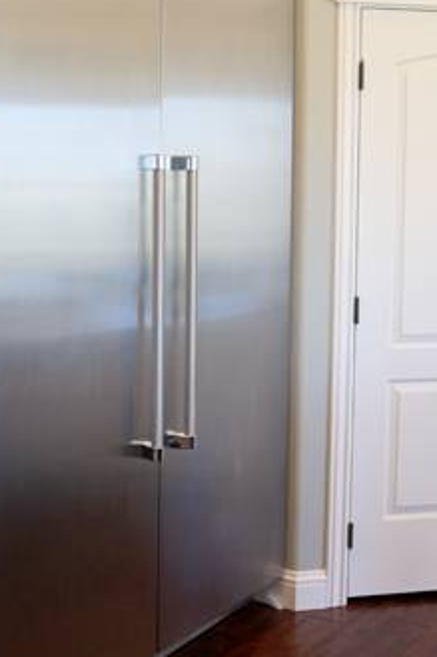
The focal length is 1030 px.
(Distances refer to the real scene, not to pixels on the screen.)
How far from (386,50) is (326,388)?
1.18 m

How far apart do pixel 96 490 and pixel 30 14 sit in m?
1.22

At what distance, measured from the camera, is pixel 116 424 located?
277 cm

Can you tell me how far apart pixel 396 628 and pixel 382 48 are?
195 centimetres

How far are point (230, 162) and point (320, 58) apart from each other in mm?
585

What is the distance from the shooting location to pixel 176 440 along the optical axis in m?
2.93

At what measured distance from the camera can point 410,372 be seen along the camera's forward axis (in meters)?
3.67

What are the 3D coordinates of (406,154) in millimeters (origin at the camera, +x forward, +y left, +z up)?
(3561, -652, 604)

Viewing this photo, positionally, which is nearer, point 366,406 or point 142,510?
point 142,510

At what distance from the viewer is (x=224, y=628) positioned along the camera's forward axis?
3509mm

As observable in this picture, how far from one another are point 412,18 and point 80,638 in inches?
88.8

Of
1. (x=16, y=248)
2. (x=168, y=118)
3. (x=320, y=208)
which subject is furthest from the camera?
(x=320, y=208)

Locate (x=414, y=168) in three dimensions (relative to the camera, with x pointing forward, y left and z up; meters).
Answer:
(3.57, -0.68, 0.56)

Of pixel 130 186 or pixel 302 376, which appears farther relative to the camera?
pixel 302 376

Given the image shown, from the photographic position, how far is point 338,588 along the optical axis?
3.68 meters

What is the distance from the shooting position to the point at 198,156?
2.98 metres

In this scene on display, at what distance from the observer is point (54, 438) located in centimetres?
257

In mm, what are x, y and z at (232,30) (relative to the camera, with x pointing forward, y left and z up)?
(3087, -43, 908)

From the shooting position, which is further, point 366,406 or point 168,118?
point 366,406

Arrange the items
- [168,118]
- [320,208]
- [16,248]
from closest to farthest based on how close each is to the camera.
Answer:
[16,248]
[168,118]
[320,208]

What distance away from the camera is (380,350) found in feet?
11.9

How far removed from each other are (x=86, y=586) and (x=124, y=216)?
974mm

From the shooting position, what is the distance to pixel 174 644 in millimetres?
3161
